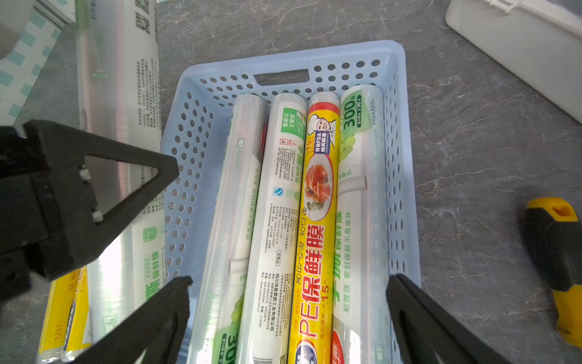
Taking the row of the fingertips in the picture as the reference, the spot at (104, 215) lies above it.
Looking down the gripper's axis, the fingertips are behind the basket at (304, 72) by 0.202 m.
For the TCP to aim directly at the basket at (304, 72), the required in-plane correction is 0.018 m right and 0.083 m up.
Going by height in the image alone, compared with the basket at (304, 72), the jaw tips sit lower.
